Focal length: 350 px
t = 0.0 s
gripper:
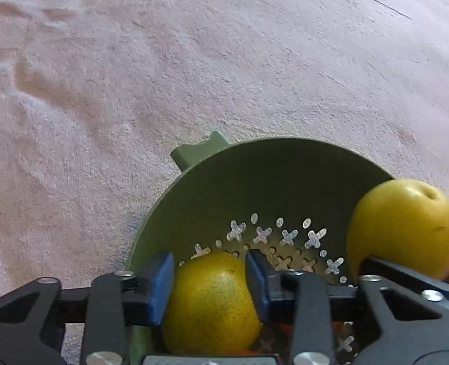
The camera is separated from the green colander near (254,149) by 204 millimeters.
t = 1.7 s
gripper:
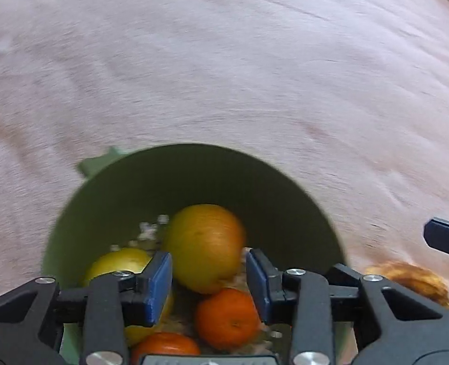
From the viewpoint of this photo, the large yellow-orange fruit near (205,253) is 233 millimeters away.
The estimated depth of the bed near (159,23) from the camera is 431 millimeters.
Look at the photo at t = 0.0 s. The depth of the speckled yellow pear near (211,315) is 171 millimeters.
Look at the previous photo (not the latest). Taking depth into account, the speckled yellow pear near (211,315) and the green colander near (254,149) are 96 millimeters apart.
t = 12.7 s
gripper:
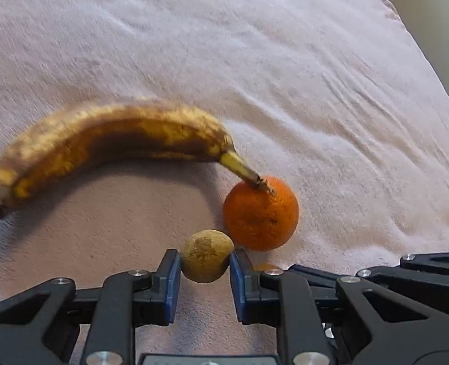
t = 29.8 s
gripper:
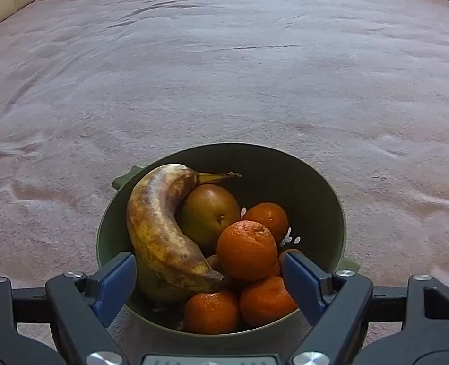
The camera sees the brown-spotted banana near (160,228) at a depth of 244 millimeters.
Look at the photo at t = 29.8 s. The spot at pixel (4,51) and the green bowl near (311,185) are 922 millimeters apart.
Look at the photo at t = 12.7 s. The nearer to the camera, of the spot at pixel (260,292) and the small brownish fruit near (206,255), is the spot at pixel (260,292).
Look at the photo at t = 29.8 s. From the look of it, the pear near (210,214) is 305 millimeters from the camera.
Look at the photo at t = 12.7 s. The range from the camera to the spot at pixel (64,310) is 84 millimeters.
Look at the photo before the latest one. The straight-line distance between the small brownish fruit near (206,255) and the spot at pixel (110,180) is 83 millimeters.
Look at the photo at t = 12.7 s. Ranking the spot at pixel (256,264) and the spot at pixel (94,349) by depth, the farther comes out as the spot at pixel (256,264).
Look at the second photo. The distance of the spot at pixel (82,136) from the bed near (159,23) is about 215 millimeters.
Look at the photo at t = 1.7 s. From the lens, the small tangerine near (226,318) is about 233 millimeters away.
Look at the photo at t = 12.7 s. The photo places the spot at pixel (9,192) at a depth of 133 millimeters.
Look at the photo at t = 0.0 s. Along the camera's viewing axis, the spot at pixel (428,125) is 379 millimeters out.
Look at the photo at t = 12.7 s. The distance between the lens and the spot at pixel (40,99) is 197 millimeters.
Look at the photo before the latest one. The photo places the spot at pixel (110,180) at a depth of 201 millimeters.
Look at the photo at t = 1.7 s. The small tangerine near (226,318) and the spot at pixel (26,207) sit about 181 millimeters from each other.
